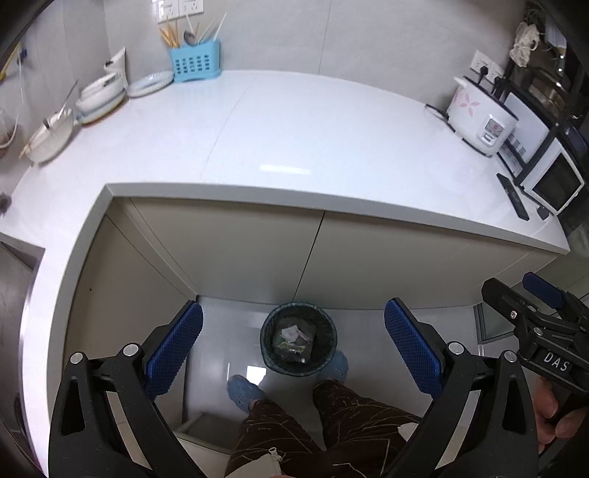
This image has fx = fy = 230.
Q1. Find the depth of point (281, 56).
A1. ~52.8 cm

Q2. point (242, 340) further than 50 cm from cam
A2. Yes

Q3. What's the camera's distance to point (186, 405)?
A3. ~74.6 cm

